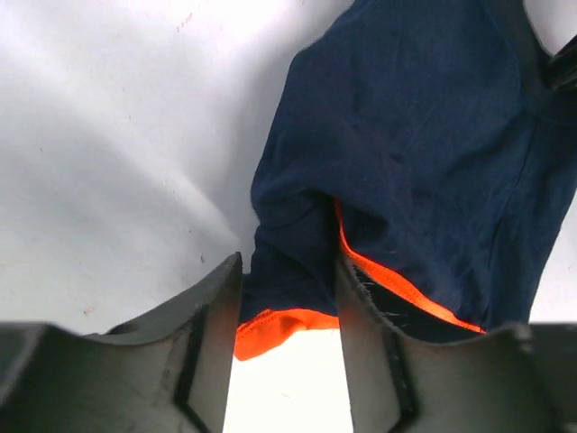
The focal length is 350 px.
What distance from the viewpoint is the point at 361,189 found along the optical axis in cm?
14.0

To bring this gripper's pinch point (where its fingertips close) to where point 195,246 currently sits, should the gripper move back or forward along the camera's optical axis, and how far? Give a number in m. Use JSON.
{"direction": "forward", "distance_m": 0.024}

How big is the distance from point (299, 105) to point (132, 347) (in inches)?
4.46

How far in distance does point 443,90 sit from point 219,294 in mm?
145

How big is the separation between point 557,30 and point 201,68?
0.690ft

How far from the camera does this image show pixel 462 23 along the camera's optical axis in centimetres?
16.9

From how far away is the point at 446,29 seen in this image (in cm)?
16.5

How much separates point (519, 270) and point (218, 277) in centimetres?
17.0

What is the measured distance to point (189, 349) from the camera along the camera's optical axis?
7.4 cm

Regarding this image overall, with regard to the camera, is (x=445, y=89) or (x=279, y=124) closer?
(x=279, y=124)

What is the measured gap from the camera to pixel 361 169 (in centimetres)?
14.1

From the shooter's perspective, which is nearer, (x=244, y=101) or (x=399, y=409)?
(x=399, y=409)

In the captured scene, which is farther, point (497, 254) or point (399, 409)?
point (497, 254)

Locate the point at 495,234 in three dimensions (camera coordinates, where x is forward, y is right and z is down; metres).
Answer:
(0.195, 0.114, 0.009)

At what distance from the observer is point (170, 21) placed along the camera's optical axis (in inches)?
6.00

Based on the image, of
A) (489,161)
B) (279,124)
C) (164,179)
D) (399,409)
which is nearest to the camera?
(399,409)

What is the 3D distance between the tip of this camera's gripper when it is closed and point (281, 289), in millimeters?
12

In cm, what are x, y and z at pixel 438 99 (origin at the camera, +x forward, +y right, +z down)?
(17.2, 7.2, -5.9)

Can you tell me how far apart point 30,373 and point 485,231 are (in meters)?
0.207

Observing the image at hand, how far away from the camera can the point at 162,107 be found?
6.22 inches

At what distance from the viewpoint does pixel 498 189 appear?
192mm

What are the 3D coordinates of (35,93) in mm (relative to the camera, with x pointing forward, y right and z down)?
(144, -105, -52)

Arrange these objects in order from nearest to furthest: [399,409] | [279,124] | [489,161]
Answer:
[399,409] → [279,124] → [489,161]

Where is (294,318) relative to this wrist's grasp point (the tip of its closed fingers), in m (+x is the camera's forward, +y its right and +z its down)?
(0.024, 0.003, 0.031)

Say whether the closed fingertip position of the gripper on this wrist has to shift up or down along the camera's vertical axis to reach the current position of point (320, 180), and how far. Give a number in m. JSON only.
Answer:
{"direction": "up", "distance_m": 0.032}

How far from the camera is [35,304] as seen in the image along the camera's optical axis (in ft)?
0.518

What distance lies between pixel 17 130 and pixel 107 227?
0.173 feet
